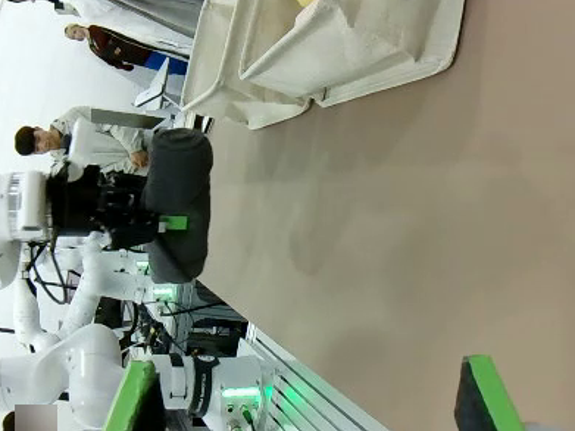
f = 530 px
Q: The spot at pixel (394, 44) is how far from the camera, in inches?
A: Approximately 16.7 inches
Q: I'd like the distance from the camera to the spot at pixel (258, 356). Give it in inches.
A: Approximately 43.8 inches
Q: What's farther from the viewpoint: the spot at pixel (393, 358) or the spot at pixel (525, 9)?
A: The spot at pixel (393, 358)
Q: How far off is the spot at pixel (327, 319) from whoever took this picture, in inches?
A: Approximately 22.6 inches
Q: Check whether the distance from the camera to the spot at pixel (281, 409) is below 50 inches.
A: Yes
